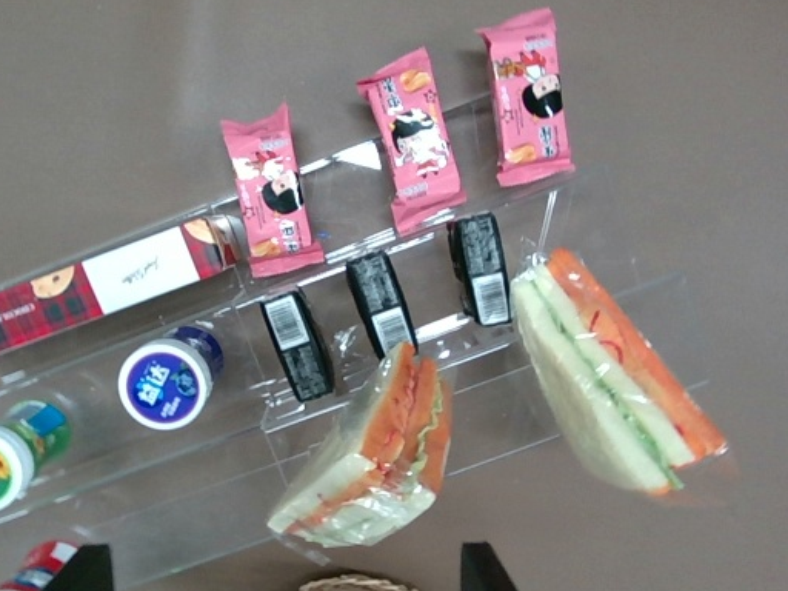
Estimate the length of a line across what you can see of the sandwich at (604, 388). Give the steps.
Real size ≈ 14.8 cm
Opposite edges: (516, 277), (682, 487)
Size in the image = √((682 - 516)² + (487 - 277)²) = 268 px
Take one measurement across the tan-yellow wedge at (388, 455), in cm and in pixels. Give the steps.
Real size ≈ 12.7 cm
Opposite edges: (323, 546), (444, 379)
Size in the image = √((444 - 323)² + (546 - 379)²) = 206 px
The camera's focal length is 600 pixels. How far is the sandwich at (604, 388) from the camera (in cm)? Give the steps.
Depth = focal length × real size / size in the image = 600 × 14.8 / 268 = 33.1 cm
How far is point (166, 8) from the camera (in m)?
0.488
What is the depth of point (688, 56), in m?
0.494
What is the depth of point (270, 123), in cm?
44.8
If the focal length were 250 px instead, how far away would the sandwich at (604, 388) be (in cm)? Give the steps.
Depth = focal length × real size / size in the image = 250 × 14.8 / 268 = 13.8 cm
